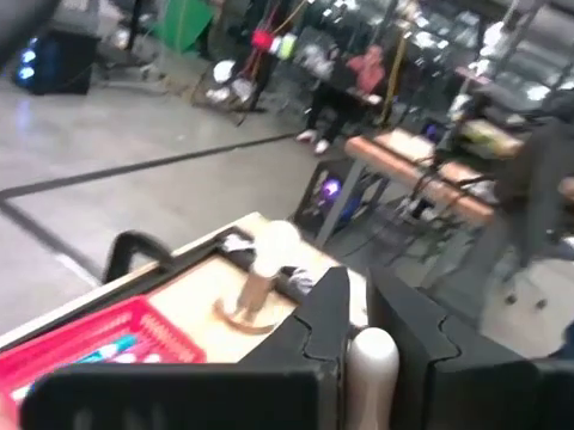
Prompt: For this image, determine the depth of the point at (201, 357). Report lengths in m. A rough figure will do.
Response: around 0.41 m

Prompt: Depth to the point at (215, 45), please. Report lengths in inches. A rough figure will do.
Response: around 187 in

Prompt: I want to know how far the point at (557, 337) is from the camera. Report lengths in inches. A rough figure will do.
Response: around 103 in

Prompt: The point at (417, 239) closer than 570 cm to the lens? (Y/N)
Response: Y

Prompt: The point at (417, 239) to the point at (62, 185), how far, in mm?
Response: around 2381 mm

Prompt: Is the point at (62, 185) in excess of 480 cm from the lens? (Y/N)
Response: N

